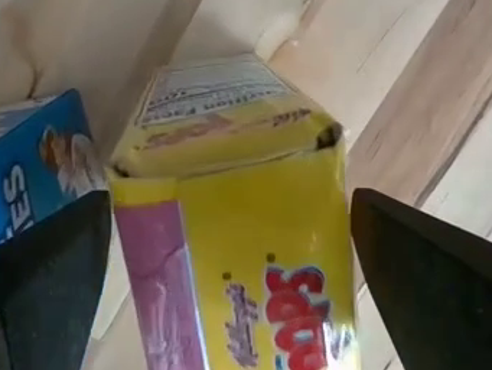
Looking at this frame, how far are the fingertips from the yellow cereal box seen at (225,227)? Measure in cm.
about 2.9 centimeters
